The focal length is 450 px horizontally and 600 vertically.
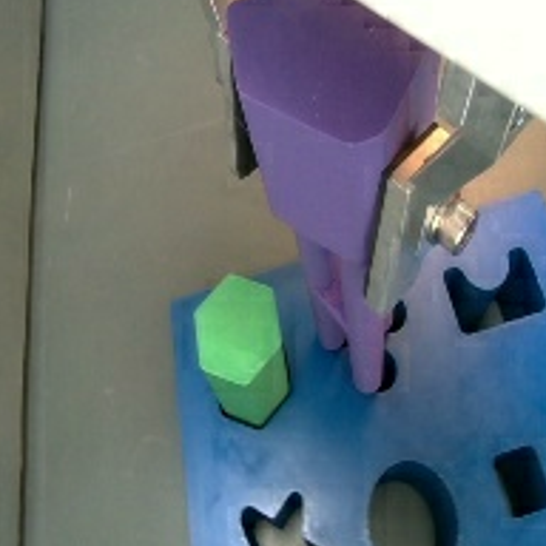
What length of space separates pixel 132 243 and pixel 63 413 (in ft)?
0.34

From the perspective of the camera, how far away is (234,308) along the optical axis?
0.20 metres

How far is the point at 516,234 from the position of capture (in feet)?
0.84

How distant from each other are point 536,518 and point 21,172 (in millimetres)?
390

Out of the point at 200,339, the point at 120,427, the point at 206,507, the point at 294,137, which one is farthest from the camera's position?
the point at 120,427

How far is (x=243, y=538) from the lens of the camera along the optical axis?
0.21 metres

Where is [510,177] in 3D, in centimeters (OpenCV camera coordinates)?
(17.9, -5.4, 33.0)

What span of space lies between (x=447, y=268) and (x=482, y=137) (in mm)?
163

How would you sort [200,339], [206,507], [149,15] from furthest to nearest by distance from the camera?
[149,15]
[206,507]
[200,339]

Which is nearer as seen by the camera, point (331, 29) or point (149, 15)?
point (331, 29)

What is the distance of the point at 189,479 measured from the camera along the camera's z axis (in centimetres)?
22.6

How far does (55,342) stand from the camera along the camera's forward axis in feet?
1.04

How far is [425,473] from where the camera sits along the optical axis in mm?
226

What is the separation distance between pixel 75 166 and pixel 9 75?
8.3 centimetres

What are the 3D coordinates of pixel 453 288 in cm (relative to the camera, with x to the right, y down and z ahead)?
(11.0, 0.7, 26.8)

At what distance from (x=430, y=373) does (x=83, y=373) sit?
8.95 inches

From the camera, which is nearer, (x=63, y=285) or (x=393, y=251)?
(x=393, y=251)

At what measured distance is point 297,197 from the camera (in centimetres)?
14.2

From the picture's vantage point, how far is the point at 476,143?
0.338ft

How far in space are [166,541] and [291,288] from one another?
13.7 centimetres

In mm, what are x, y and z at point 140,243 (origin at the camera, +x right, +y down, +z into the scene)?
(-100, -17, 342)

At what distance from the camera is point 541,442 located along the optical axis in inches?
8.45

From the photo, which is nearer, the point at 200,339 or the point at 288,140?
the point at 288,140
